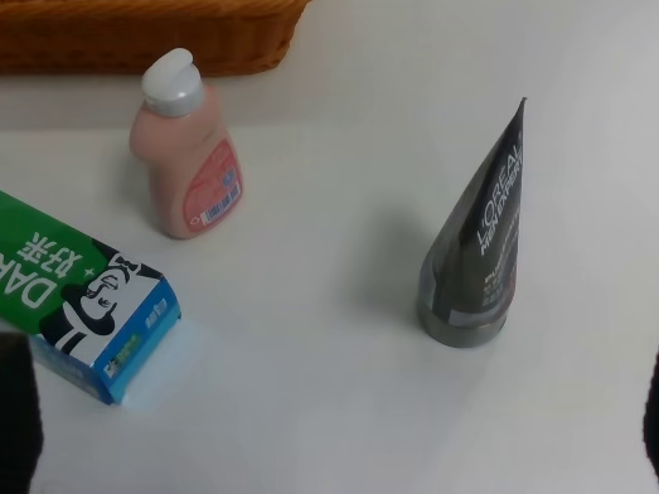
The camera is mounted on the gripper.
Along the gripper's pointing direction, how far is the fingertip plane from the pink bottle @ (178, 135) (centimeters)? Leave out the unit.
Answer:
26.0
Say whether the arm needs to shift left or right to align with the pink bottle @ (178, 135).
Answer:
left
